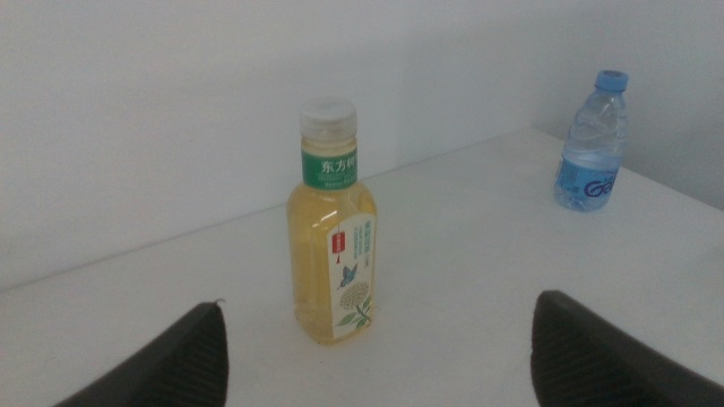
### Along the approach axis only, how far from the fingertips to the tea bottle near column 334, row 236? Use a full sentence.
The tea bottle near column 334, row 236 lies ahead of the gripper tips, along the gripper axis, by 240 mm.

### In order to align with the tea bottle near column 334, row 236, should the arm translate left or right? Use a full sentence.
In the photo, the tea bottle near column 334, row 236 is found to the left of the gripper.

